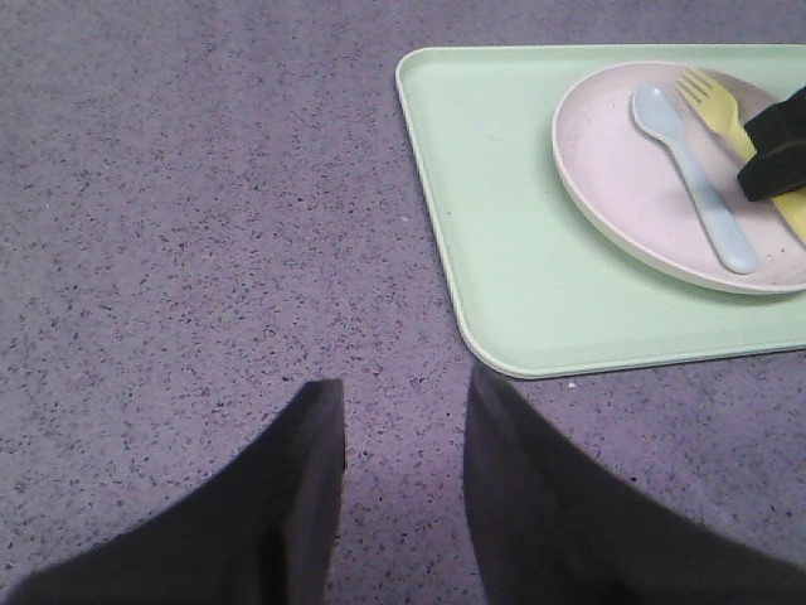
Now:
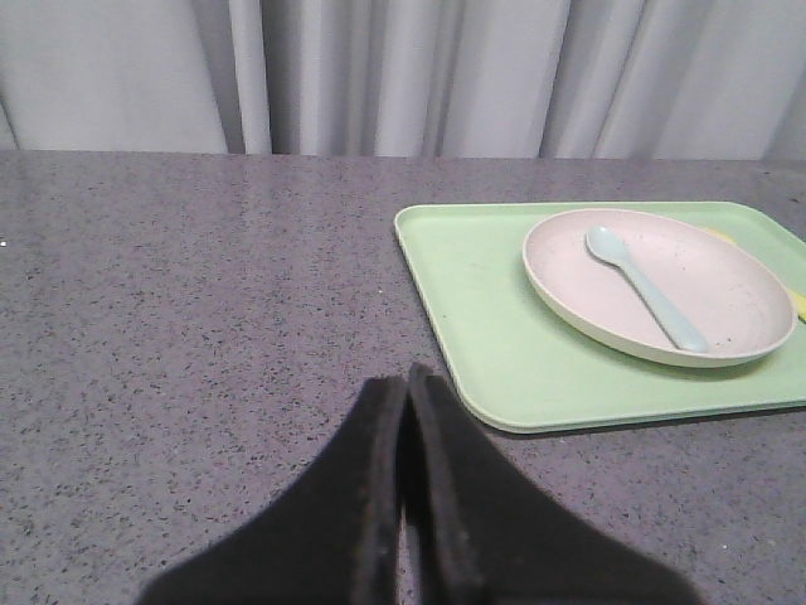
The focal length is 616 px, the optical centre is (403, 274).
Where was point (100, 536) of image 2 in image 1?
[47, 503]
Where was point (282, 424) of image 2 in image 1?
[253, 359]
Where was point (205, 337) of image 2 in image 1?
[164, 238]
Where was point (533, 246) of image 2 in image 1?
[565, 116]
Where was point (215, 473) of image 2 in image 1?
[176, 423]
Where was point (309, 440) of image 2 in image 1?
[284, 381]
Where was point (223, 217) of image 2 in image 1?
[184, 59]
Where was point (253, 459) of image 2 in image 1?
[220, 406]
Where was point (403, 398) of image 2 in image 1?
on the gripper
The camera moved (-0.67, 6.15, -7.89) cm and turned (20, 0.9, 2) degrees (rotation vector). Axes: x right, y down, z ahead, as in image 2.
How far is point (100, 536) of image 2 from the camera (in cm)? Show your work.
In image 1: (47, 503)
Lens distortion: small
Without the rotation = (47, 503) rotated by (-20, -0.9, -2) degrees = (-38, 820)
Disparity in y = 820 - 536 = 284 px
Pixels from centre = 820 - 274 = 546 px
Depth = (focal length * move down - pixels from centre * move ahead) / disparity = (616 * 6.15 - 546 * (-7.89)) / 284 = (3788.4 - (-4307.94)) / 284 = 8096.34 / 284 = 28.5 cm
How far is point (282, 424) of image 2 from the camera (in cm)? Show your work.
In image 1: (253, 359)
Lens distortion: small
Without the rotation = (253, 359) rotated by (-20, -0.9, -2) degrees = (231, 607)
Disparity in y = 607 - 424 = 183 px
Pixels from centre = 607 - 274 = 333 px
Depth = (focal length * move down - pixels from centre * move ahead) / disparity = (616 * 6.15 - 333 * (-7.89)) / 183 = (3788.4 - (-2627.37)) / 183 = 6415.77 / 183 = 35.1 cm
